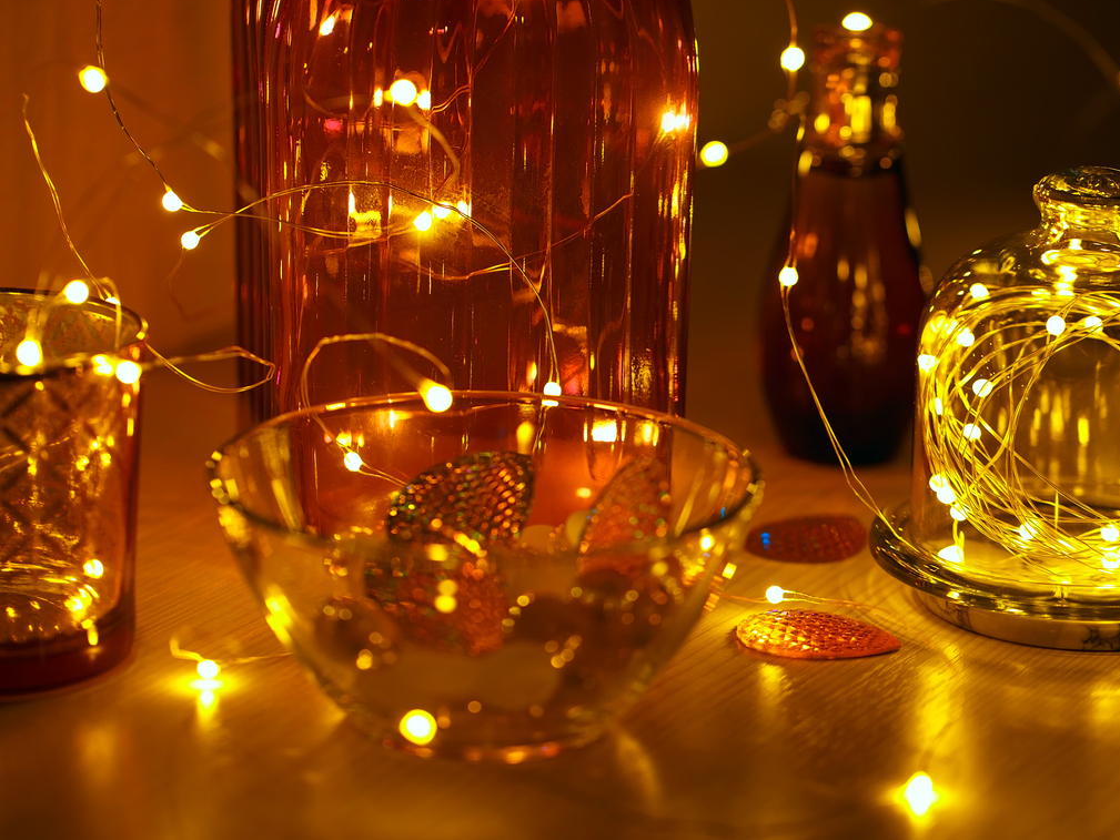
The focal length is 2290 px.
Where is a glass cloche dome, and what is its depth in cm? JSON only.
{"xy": [1079, 434], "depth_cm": 61.4}
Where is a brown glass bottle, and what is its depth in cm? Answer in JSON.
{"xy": [848, 262], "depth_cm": 66.3}
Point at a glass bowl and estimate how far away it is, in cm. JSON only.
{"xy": [485, 559], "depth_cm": 45.9}
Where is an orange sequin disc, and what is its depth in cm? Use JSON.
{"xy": [813, 636], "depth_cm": 55.3}
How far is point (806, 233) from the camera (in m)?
0.669
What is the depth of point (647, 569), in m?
0.473
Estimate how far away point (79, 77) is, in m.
0.676
